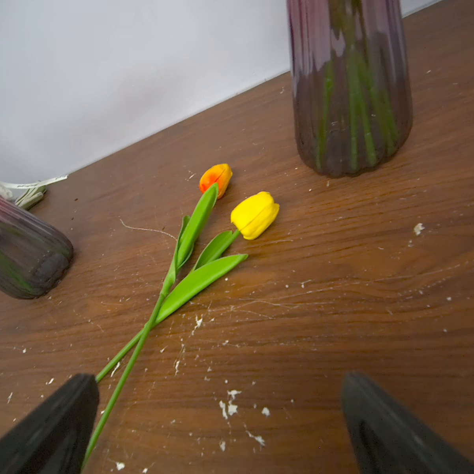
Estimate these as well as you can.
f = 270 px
Relative distance to fingertips: is the yellow tulip at column 254, row 216 or the orange tulip at column 215, row 180 closer? The yellow tulip is nearest.
